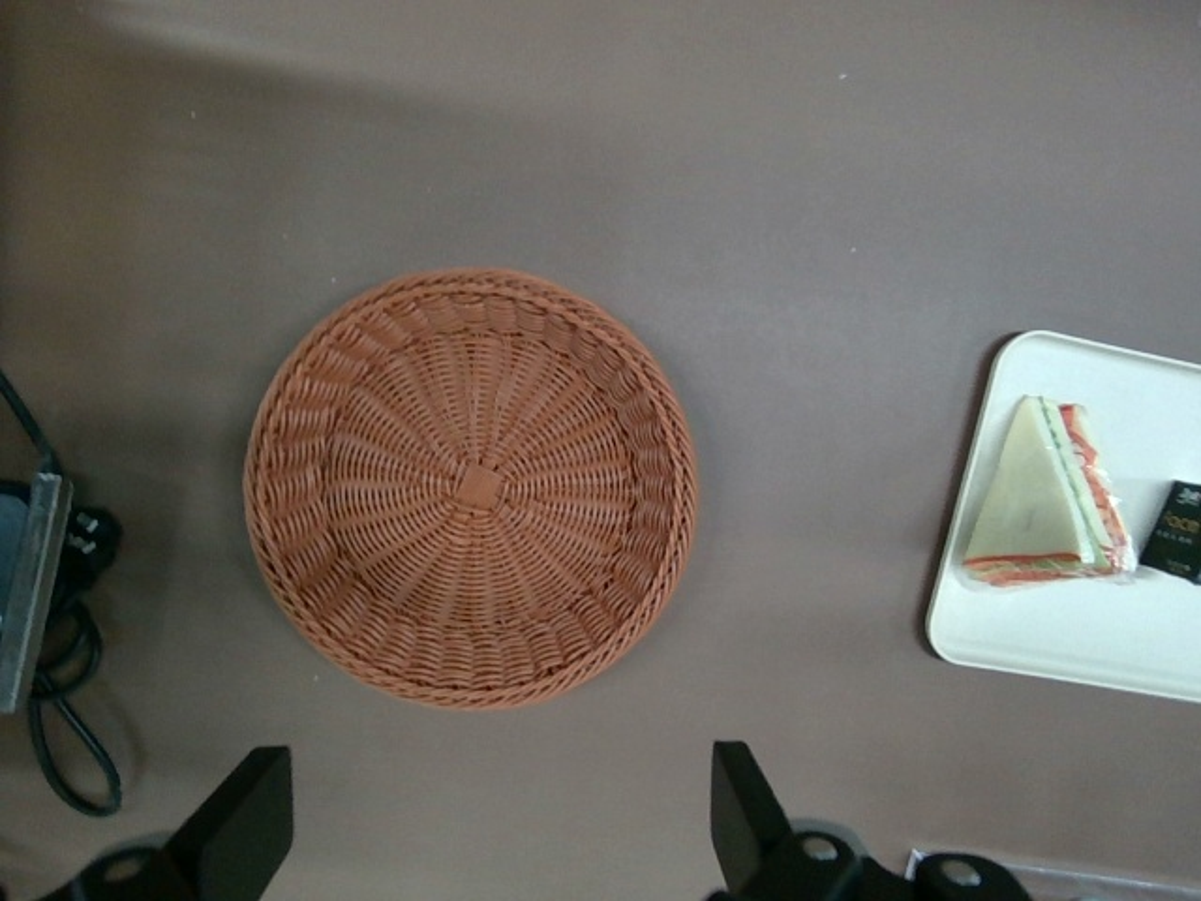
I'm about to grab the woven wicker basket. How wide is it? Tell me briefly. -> Maybe 29.0cm.
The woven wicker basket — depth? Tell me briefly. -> Roughly 51.5cm.
